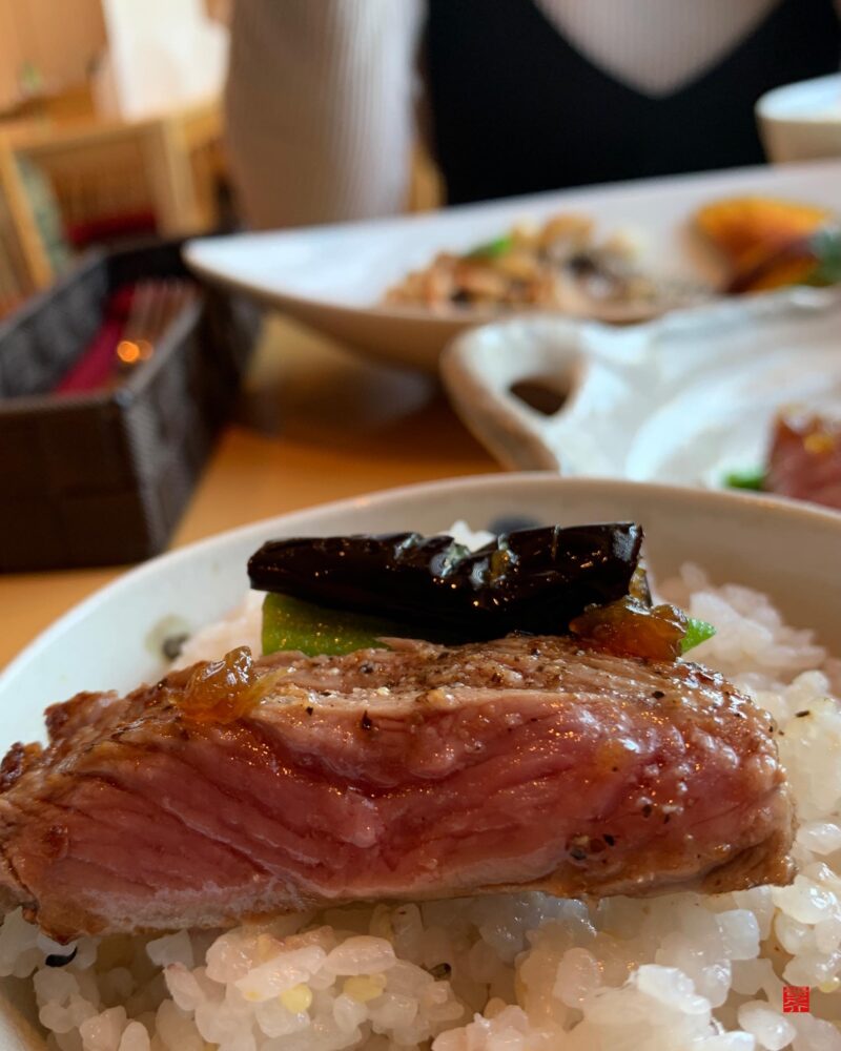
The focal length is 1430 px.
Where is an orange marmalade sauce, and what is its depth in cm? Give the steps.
Location: (634, 629)
Edges: (570, 622), (684, 634)
Apparent span = sqrt((684 - 570)**2 + (634 - 622)**2) = 115 px
Actual span ~ 1.5 cm
Depth = focal length * actual span / apparent span = 1430 * 1.5 / 115 = 18.7 cm
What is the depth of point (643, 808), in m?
0.169
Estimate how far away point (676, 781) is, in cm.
17.0
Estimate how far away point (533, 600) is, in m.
0.192
